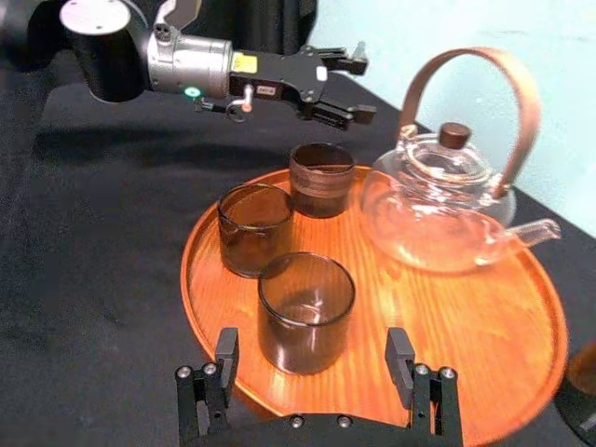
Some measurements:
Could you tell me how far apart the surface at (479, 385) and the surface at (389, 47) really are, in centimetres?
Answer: About 64.7 cm apart.
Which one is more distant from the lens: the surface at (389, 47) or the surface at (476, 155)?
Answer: Looks like the surface at (389, 47).
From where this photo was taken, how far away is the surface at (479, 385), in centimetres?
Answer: I'd estimate 26.0 cm.
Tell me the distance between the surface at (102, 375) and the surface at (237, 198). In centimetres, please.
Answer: Roughly 17.3 cm.
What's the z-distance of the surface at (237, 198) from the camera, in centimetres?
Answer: Around 33.6 cm.
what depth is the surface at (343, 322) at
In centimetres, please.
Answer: 22.9 cm, roughly.
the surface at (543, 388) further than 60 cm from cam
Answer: no
